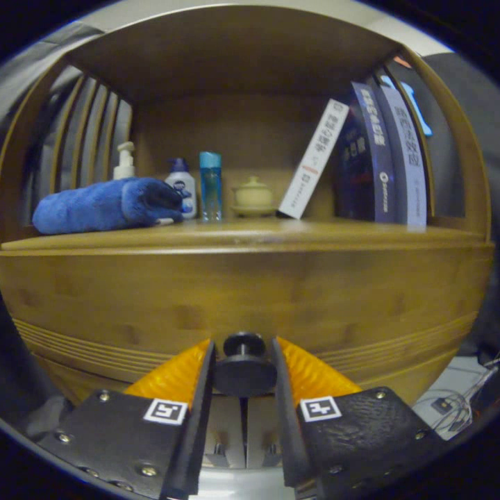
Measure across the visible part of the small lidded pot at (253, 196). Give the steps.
Physical size ≈ 6.6 cm
Edge pixels: (234, 197), (273, 195)
Size in the image = √((273 - 234)² + (197 - 195)²) = 39 px
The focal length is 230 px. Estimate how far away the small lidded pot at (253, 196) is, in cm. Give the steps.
Distance from the camera = focal length · physical size / size in the image = 230 · 6.6 / 39 = 38.9 cm
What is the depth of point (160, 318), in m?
0.143
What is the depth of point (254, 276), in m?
0.136
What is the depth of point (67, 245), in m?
0.137
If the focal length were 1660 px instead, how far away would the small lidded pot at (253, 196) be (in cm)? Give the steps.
Distance from the camera = focal length · physical size / size in the image = 1660 · 6.6 / 39 = 280.9 cm
